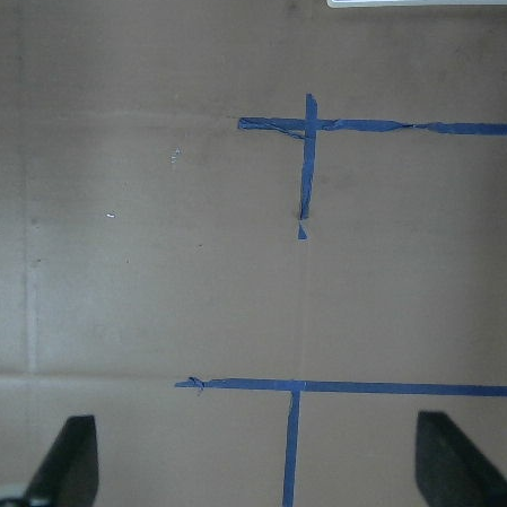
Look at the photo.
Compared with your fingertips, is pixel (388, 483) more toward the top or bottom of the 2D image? bottom
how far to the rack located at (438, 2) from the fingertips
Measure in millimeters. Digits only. 425
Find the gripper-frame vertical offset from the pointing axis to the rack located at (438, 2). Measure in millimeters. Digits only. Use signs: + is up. 224
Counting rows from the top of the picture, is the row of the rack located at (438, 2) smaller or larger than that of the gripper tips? smaller
